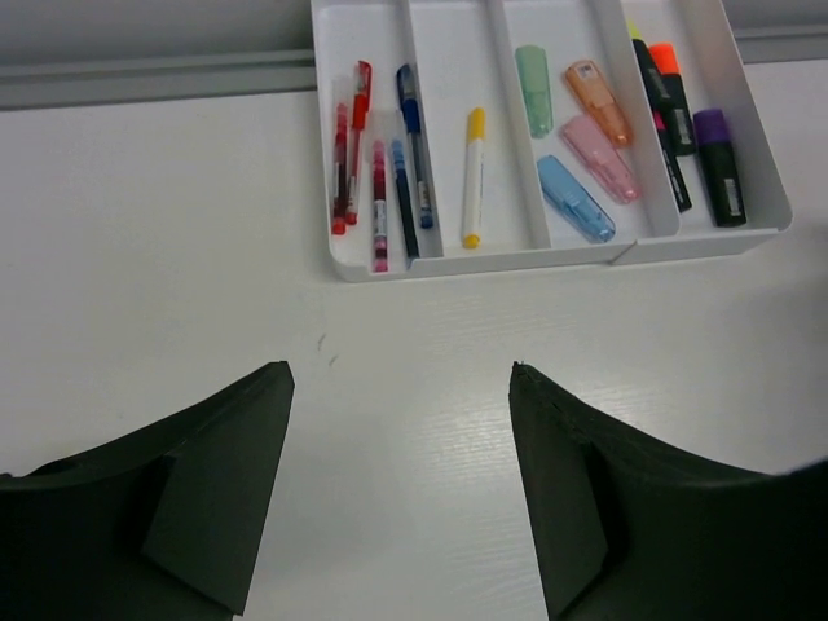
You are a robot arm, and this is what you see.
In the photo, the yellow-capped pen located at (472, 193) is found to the right of the gripper.
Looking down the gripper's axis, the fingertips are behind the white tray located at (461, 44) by 39cm.
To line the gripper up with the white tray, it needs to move 5cm right.
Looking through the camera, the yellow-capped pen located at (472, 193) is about 40cm away.
